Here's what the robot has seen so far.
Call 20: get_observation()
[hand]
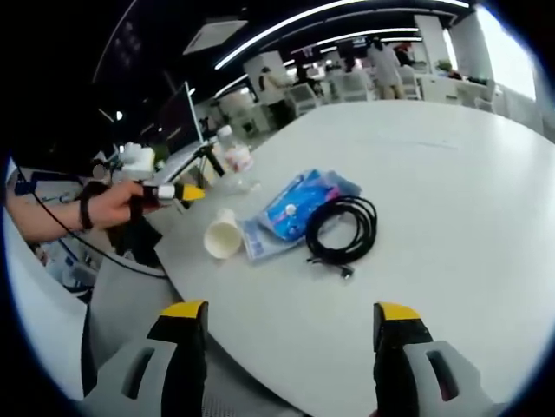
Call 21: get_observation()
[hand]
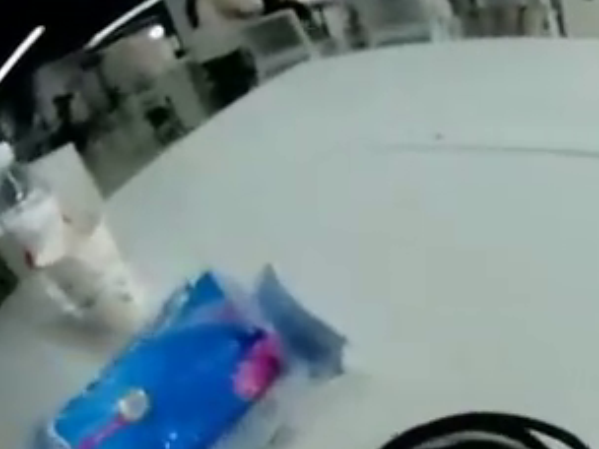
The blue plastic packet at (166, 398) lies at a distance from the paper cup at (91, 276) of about 12.6 centimeters.
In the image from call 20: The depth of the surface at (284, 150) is 60.1 centimeters.
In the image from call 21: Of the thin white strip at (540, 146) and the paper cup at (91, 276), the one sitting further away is the thin white strip.
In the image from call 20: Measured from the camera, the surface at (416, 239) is 20.2 centimeters away.
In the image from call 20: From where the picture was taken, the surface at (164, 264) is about 38.6 centimeters away.
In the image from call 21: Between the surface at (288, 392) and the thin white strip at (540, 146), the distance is 31.1 centimeters.
